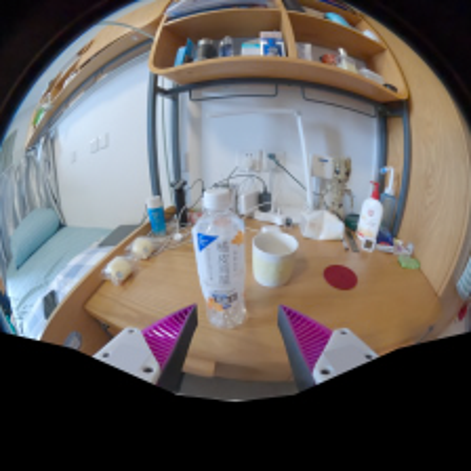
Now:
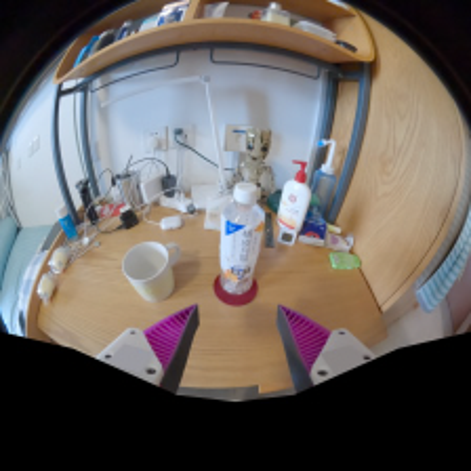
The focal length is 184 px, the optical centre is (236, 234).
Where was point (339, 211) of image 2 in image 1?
[400, 225]
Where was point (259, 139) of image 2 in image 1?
[344, 165]
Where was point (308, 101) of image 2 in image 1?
[367, 136]
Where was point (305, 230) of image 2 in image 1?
[379, 240]
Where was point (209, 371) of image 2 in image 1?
hidden
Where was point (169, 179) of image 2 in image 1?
[265, 195]
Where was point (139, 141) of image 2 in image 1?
[234, 160]
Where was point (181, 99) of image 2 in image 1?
[274, 128]
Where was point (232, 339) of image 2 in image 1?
[347, 314]
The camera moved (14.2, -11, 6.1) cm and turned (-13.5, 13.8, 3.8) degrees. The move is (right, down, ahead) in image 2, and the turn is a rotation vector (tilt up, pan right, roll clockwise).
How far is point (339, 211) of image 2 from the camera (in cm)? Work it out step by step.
Same point in image 1: (400, 225)
Lens distortion: too large to triangulate
Estimated depth ≈ 49.2 cm
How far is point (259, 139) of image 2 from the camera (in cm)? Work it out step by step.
Same point in image 1: (344, 165)
Lens distortion: too large to triangulate
Estimated depth ≈ 39.8 cm
